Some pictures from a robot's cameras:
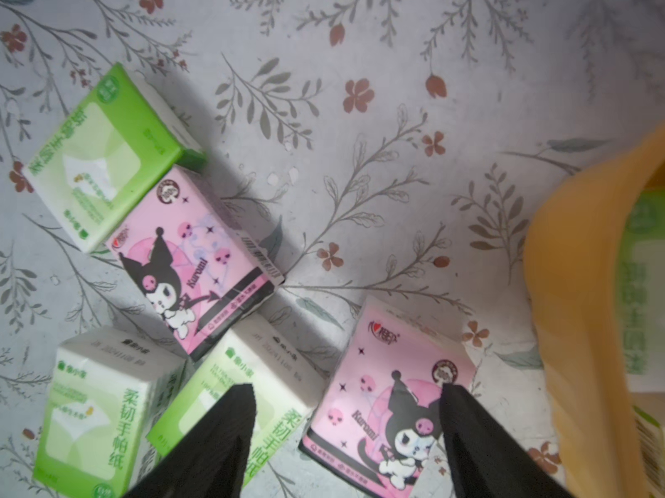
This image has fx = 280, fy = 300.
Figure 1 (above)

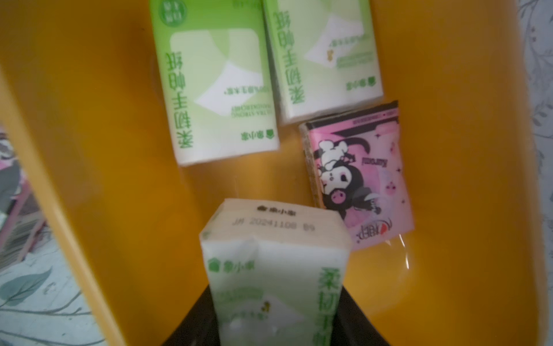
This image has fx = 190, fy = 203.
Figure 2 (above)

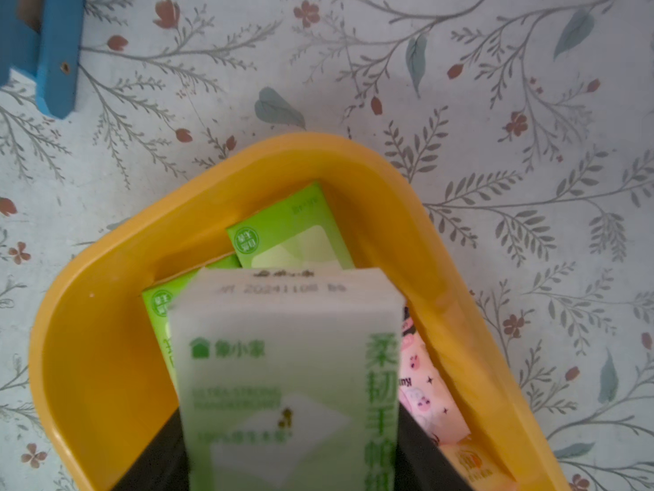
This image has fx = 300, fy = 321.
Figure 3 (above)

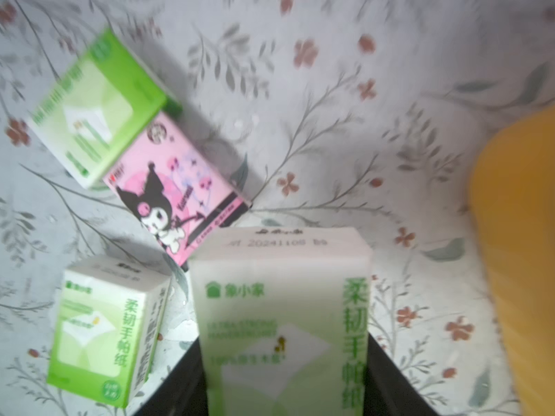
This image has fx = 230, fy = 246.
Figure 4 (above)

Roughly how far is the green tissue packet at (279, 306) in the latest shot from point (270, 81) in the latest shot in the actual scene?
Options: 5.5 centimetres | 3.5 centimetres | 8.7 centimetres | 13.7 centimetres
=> 13.7 centimetres
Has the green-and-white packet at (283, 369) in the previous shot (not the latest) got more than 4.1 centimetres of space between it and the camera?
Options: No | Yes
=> Yes
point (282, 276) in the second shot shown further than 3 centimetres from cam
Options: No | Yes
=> Yes
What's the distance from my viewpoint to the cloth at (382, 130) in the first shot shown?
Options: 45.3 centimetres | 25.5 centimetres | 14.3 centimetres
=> 14.3 centimetres
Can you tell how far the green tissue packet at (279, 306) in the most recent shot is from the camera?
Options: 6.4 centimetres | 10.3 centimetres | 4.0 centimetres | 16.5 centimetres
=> 6.4 centimetres
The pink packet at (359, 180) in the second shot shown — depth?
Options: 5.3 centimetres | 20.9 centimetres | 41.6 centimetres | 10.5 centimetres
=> 10.5 centimetres
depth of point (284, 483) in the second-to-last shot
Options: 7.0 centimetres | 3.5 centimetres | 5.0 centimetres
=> 7.0 centimetres
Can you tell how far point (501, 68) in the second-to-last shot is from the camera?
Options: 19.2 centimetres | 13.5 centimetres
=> 19.2 centimetres
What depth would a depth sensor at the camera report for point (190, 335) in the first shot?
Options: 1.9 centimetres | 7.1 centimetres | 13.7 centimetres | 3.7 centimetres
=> 13.7 centimetres
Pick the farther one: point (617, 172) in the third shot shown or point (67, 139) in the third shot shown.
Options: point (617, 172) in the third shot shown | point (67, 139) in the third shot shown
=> point (617, 172) in the third shot shown
